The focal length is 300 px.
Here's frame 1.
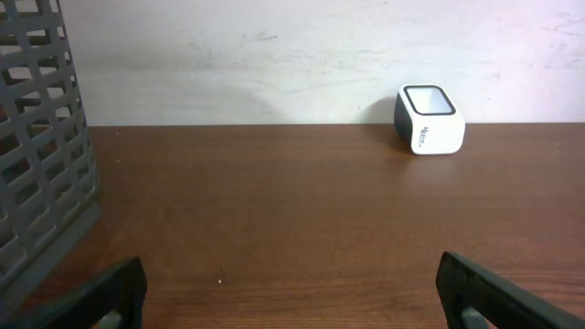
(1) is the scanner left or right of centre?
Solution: right
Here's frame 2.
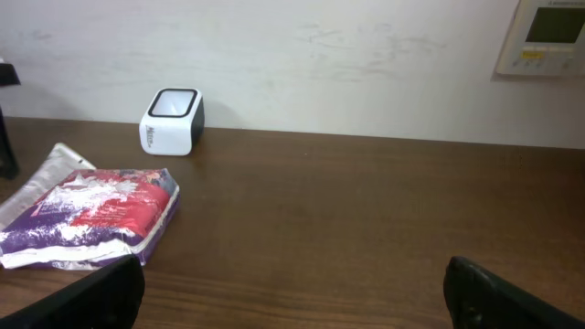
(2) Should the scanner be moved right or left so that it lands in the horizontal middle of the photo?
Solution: right
